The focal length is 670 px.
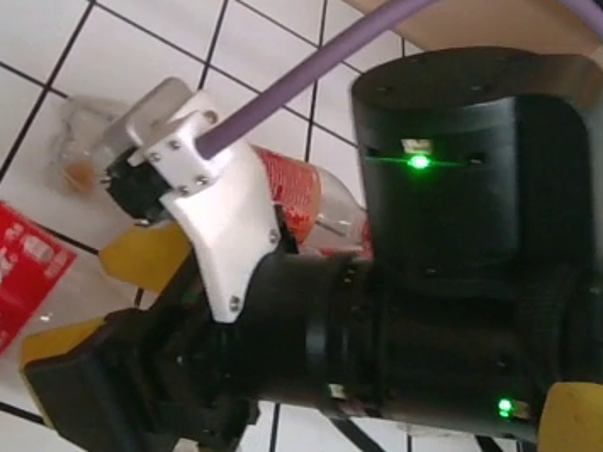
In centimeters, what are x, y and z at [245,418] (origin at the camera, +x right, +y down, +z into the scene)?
(-2.2, 7.3, 26.0)

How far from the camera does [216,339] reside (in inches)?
9.23

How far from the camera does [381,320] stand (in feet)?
0.72

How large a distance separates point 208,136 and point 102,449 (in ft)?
0.42

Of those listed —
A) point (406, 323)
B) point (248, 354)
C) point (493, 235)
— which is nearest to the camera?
point (493, 235)

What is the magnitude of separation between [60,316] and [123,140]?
130mm

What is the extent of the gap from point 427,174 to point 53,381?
15.2 cm

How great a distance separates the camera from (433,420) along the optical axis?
0.724 feet

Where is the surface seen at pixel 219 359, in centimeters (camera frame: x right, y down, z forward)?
(-2.9, 4.6, 23.5)

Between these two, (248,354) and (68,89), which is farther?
(68,89)

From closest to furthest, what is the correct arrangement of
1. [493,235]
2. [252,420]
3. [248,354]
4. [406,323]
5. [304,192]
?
[493,235] < [406,323] < [248,354] < [252,420] < [304,192]

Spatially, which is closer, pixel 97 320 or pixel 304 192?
pixel 97 320

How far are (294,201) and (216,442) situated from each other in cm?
19.5

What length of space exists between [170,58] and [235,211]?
0.31 meters

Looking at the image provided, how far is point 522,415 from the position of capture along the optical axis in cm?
20.4

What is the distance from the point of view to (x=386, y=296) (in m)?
0.22

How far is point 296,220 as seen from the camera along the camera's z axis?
416mm

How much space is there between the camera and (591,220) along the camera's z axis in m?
0.18

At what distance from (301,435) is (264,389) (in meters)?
0.18

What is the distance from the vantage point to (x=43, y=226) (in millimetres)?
372

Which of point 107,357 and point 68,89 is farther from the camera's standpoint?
point 68,89

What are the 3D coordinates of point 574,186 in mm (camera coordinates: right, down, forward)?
(70, -11, 179)

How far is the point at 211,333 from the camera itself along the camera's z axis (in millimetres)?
234
